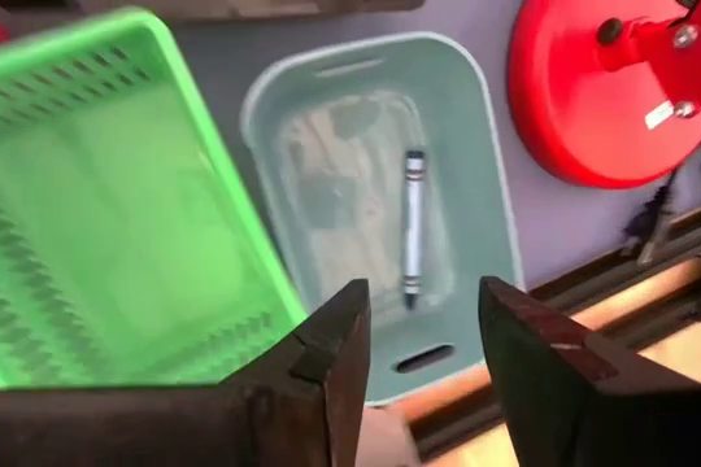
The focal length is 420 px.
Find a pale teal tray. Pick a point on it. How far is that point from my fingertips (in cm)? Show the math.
Where the fingertips would meet: pixel (422, 303), depth ≈ 10.9 cm
Pale teal tray: pixel (474, 195), depth ≈ 21.4 cm
Forward = object depth − fingertip depth = 21.4 − 10.9 = 10.5 cm
Right of the fingertips ≈ 3.6 cm
Down from the fingertips ≈ -3.7 cm
Straight-line distance = √(forward² + right² + down²) = √(10.5² + 3.6² + (-3.7)²) = 11.7 cm
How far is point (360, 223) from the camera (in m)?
0.24
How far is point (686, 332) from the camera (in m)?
0.33
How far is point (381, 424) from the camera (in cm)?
25.2
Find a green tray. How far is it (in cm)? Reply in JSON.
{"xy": [86, 195], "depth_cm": 19.8}
